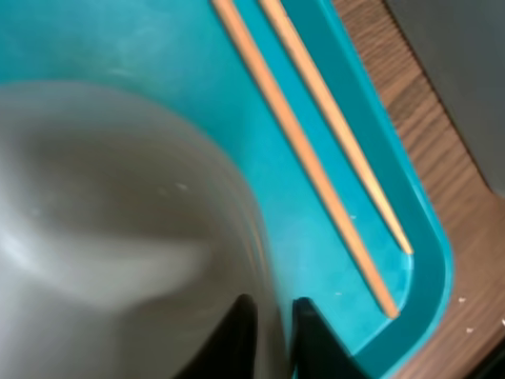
- lateral and vertical end effector move to the teal tray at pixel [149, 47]: 1.9 inches to the left, 2.5 inches up
- the teal tray offset from the fingertips along pointing direction: 2.8 inches
